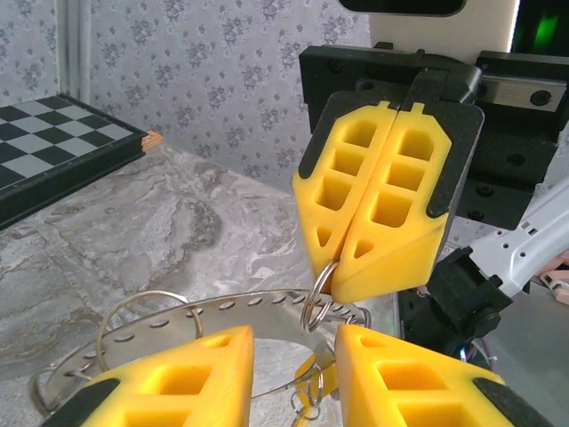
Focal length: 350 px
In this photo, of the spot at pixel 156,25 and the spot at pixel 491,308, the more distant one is the spot at pixel 156,25.
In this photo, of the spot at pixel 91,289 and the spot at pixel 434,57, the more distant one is the spot at pixel 91,289.
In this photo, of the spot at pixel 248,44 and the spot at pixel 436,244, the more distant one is the spot at pixel 248,44.
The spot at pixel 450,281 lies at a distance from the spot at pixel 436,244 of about thirty-five centimetres.
